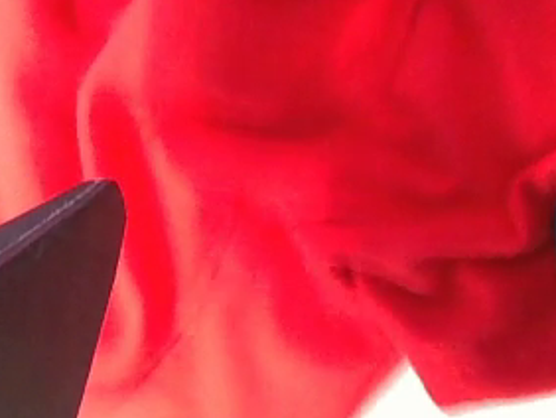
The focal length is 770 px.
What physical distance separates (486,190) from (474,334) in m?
0.031

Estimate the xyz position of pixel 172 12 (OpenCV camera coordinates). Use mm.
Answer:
(-19, -36, 141)

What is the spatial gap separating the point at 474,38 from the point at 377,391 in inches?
3.45

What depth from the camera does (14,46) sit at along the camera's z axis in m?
0.187

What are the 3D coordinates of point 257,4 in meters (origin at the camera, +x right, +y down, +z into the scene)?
(-0.004, -0.037, 0.137)

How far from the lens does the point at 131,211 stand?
174 mm

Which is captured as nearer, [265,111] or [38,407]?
[38,407]

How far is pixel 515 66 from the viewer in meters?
0.132

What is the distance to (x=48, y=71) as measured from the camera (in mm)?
188

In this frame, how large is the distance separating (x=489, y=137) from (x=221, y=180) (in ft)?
0.169

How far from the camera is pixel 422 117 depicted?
14.0cm

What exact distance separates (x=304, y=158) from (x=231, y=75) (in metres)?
0.021

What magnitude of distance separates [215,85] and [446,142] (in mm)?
44

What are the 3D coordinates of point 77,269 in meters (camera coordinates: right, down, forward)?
(-0.033, 0.010, 0.134)

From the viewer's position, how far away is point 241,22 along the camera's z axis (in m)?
0.139

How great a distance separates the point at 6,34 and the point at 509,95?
0.396 feet

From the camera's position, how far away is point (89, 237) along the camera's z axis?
0.455ft

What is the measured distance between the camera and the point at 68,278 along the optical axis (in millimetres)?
130

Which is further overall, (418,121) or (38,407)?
(418,121)

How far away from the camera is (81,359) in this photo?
138mm
